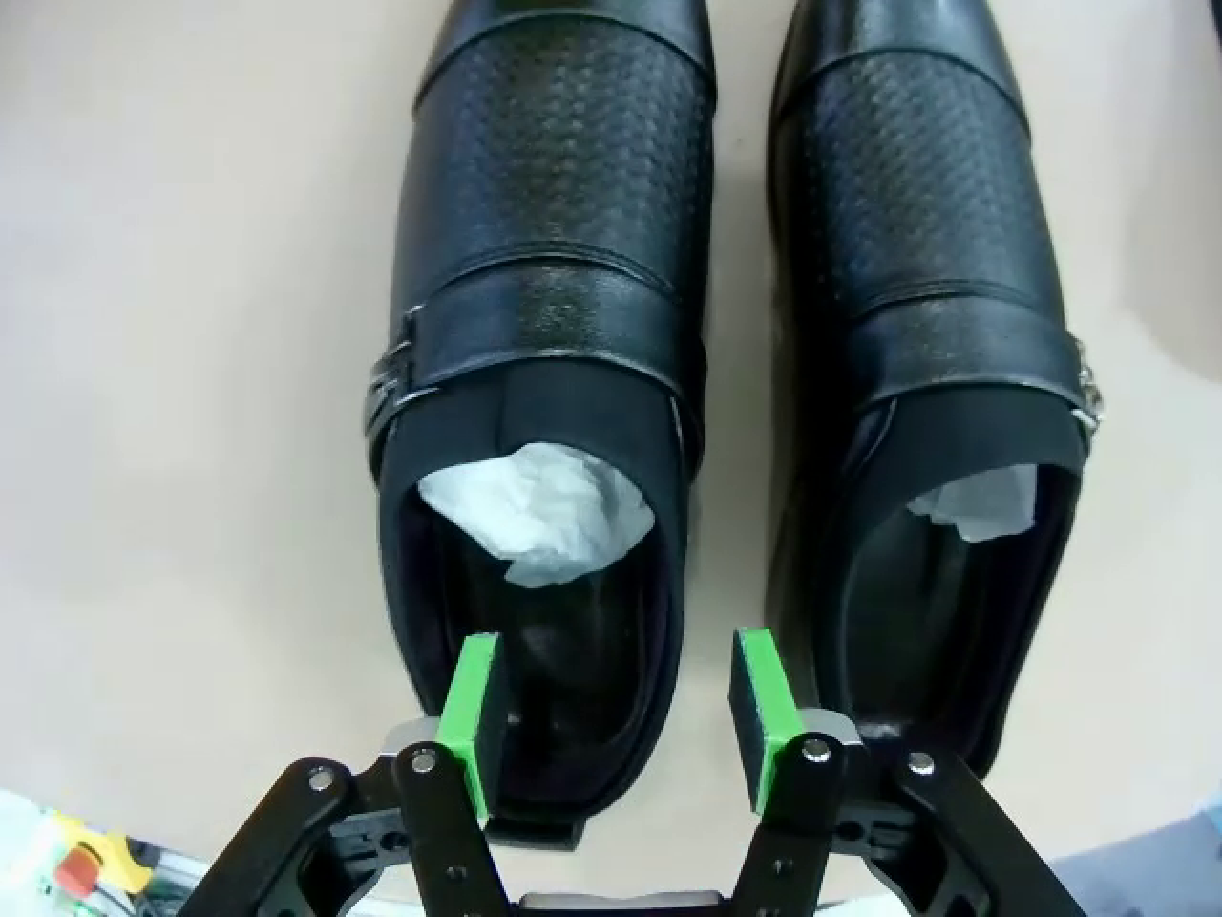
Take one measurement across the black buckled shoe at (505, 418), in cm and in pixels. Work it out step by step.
Physical size ~ 7.4 cm
Edge pixels: (367, 414), (701, 426)
Size in pixels = sqrt((701 - 367)**2 + (426 - 414)**2) = 334 px
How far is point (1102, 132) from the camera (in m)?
0.192
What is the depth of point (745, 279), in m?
0.212
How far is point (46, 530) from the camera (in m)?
0.236
